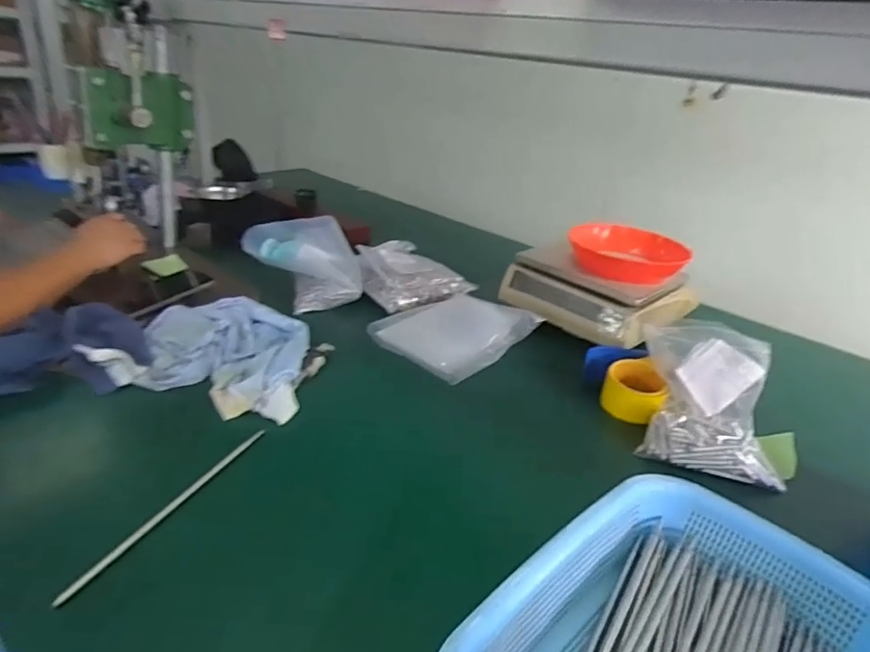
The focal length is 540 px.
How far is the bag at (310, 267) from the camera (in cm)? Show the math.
Edges: (241, 249), (342, 230)
Actual size: about 17.8 cm
Size in pixels = sqrt((342 - 241)^2 + (249 - 230)^2) = 103 px
Distance = focal length * actual size / size in pixels = 540 * 17.8 / 103 = 93.3 cm
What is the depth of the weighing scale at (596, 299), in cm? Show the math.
Edges: (509, 265), (690, 312)
Actual size: about 35.6 cm
Size in pixels = sqrt((690 - 509)^2 + (312 - 265)^2) = 187 px
Distance = focal length * actual size / size in pixels = 540 * 35.6 / 187 = 102.8 cm
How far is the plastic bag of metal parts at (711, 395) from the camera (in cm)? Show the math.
Edges: (712, 321), (713, 475)
Actual size: about 21.4 cm
Size in pixels = sqrt((713 - 712)^2 + (475 - 321)^2) = 154 px
Distance = focal length * actual size / size in pixels = 540 * 21.4 / 154 = 75.0 cm
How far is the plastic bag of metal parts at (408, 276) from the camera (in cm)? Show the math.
Edges: (365, 293), (463, 276)
Actual size: about 19.3 cm
Size in pixels = sqrt((463 - 365)^2 + (293 - 276)^2) = 99 px
Distance = focal length * actual size / size in pixels = 540 * 19.3 / 99 = 105.3 cm
